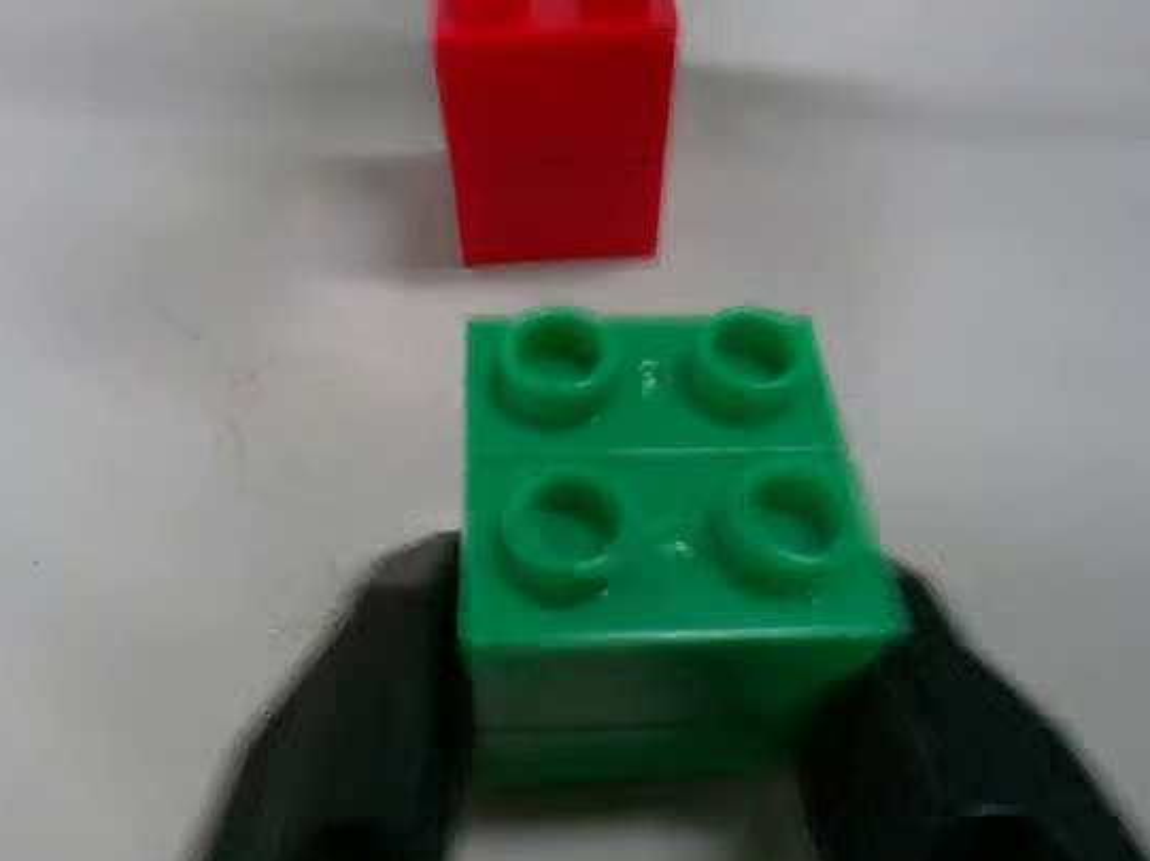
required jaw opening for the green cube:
35 millimeters.
